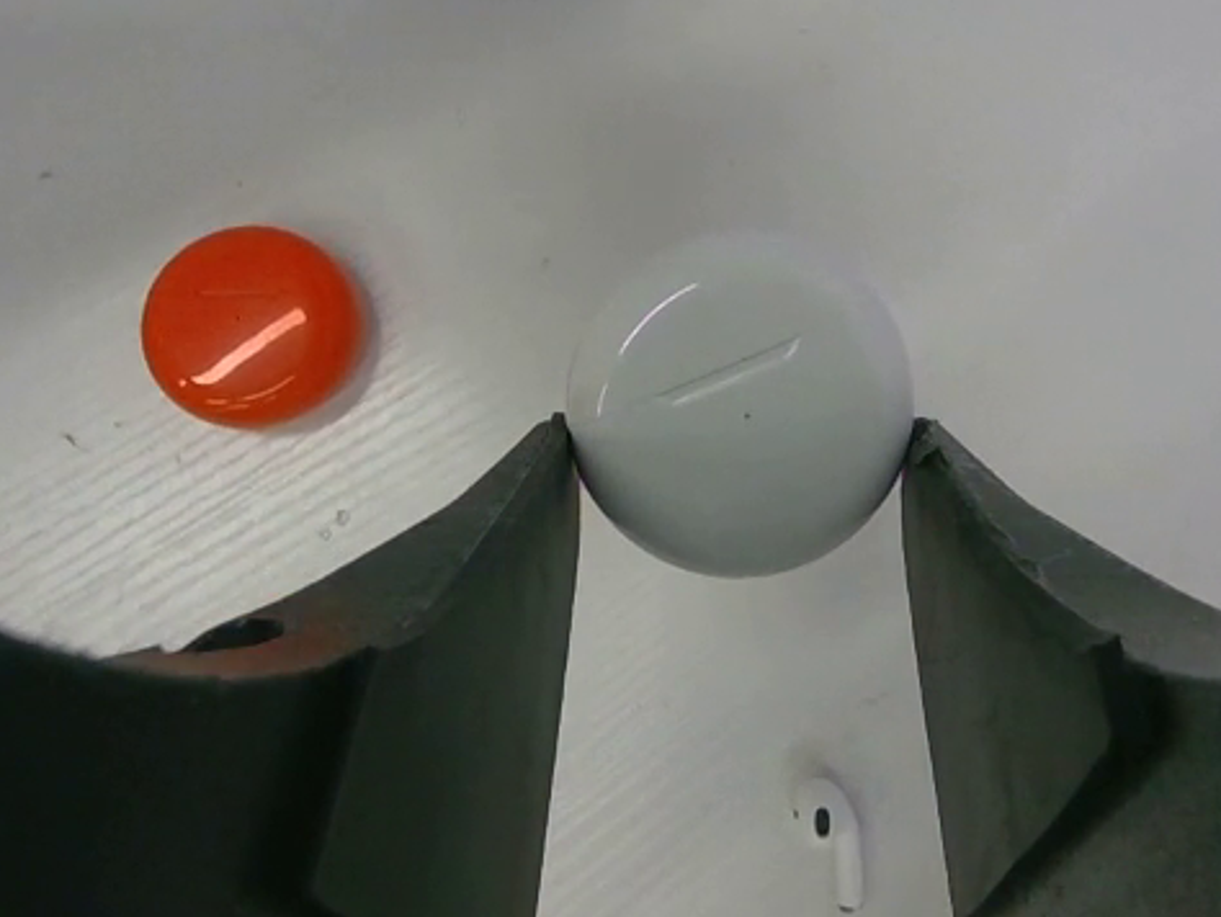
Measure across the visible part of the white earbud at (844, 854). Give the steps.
True size ≈ 3.1 cm
Opposite edges: (807, 781), (865, 896)
Apparent size = √((865 - 807)² + (896 - 781)²) = 129 px
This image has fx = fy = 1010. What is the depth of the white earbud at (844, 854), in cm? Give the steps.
Distance from the camera = focal length · true size / apparent size = 1010 · 3.1 / 129 = 24.3 cm
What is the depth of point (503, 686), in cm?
9.3
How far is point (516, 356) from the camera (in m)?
0.259
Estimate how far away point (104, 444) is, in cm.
24.1
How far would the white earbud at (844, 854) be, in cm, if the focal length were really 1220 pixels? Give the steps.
Distance from the camera = focal length · true size / apparent size = 1220 · 3.1 / 129 = 29.3 cm
